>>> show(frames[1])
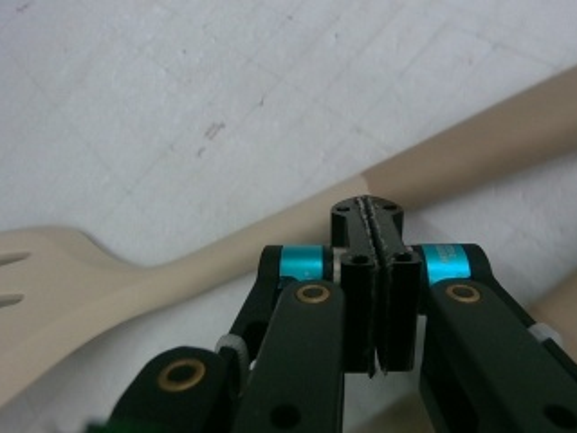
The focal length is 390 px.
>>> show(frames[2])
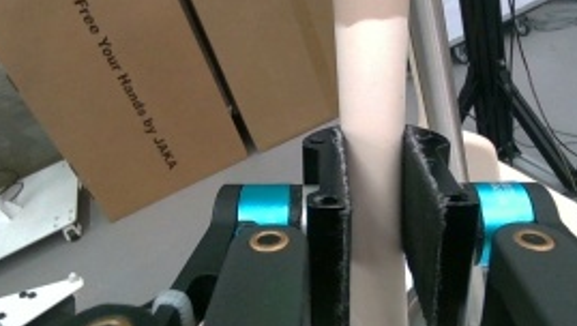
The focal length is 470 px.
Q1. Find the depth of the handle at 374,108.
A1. Somewhere near 9.3cm.

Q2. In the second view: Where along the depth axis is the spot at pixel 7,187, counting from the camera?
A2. Depth: 240.9cm.

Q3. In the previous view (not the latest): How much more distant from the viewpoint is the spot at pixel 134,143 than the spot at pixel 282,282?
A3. About 8.6cm further away.

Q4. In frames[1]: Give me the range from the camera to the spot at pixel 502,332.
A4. About 5.8cm from the camera.

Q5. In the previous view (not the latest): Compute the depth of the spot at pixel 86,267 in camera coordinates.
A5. That's 14.0cm.

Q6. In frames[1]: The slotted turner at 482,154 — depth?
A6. Around 8.7cm.

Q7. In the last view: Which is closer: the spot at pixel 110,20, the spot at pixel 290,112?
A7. Closer: the spot at pixel 110,20

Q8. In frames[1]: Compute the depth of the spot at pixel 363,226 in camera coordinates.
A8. Roughly 8.7cm.

